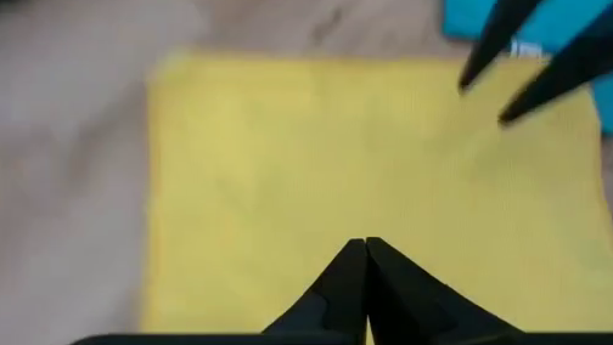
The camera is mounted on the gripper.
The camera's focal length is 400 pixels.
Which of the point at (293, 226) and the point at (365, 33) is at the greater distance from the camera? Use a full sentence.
Between the point at (365, 33) and the point at (293, 226), the one that lies farther from the camera is the point at (365, 33).
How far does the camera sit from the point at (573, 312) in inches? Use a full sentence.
In this image, the depth of the point at (573, 312) is roughly 9.4 inches.
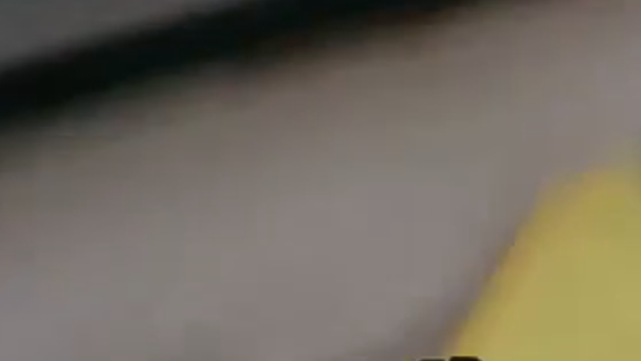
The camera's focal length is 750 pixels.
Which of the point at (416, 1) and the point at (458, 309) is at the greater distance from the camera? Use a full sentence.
Between the point at (458, 309) and the point at (416, 1), the one that lies farther from the camera is the point at (416, 1).
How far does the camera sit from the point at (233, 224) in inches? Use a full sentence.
In this image, the depth of the point at (233, 224) is roughly 8.1 inches.
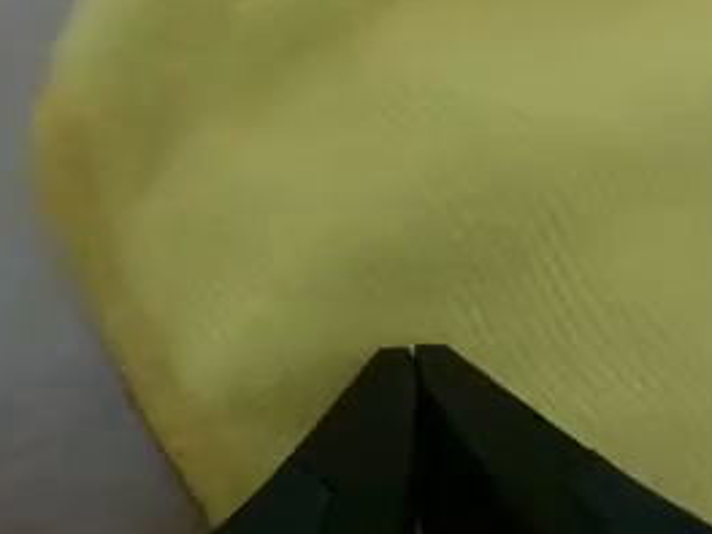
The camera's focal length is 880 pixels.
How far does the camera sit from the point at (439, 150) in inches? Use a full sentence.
In this image, the depth of the point at (439, 150) is roughly 4.6 inches.
